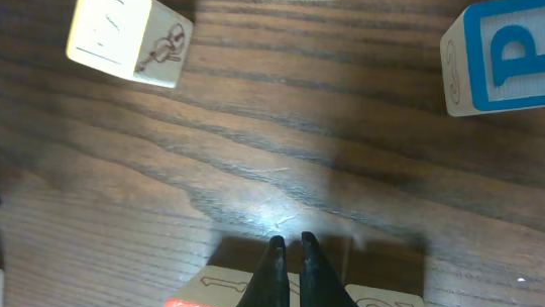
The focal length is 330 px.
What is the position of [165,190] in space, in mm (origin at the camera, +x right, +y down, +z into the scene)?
(-48, 16, 149)

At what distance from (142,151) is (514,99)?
0.14 m

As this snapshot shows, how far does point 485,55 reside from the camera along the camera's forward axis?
8.4 centimetres

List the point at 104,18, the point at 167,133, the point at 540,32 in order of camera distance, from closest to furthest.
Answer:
1. the point at 540,32
2. the point at 104,18
3. the point at 167,133

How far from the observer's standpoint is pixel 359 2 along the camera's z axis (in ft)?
0.39

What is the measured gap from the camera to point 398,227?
122 millimetres

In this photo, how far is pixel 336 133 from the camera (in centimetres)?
12.6

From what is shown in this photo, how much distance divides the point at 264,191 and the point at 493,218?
0.08 metres

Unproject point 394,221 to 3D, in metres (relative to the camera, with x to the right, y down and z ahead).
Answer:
(0.046, 0.026, 0.122)

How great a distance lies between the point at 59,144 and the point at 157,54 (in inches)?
3.21

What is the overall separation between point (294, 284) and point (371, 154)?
7.0 cm

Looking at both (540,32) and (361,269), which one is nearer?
(540,32)

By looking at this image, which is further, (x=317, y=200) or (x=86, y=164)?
(x=86, y=164)

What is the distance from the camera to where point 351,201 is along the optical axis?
0.414ft

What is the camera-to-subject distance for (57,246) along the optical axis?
0.17m

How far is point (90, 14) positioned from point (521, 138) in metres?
0.16

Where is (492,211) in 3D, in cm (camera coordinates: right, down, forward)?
(7.8, 2.1, 11.3)

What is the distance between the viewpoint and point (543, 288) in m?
0.11

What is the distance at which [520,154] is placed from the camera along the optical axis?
109mm

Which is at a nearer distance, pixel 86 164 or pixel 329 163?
pixel 329 163

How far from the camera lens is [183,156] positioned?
0.477ft

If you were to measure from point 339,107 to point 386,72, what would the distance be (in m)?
0.02

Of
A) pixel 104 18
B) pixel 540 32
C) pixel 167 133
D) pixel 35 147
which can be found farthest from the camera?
pixel 35 147
